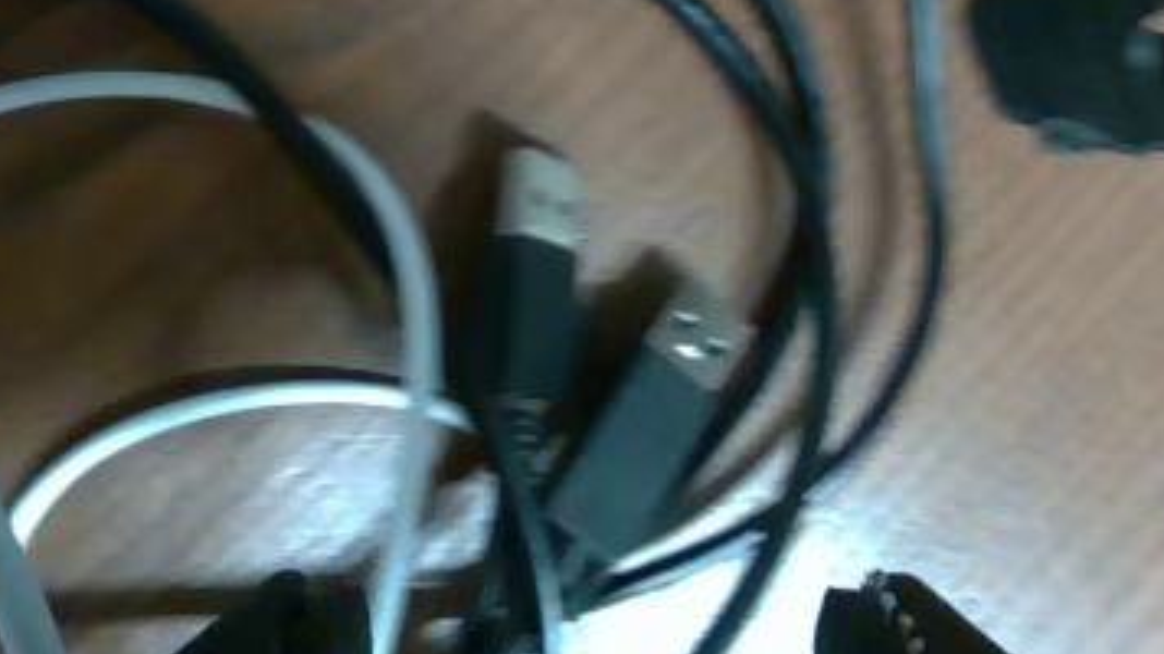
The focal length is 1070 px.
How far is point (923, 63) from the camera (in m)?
0.168
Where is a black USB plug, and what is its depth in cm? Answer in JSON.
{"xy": [629, 469], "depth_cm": 14.5}
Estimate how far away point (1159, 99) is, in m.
0.094
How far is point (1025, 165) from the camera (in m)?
0.178
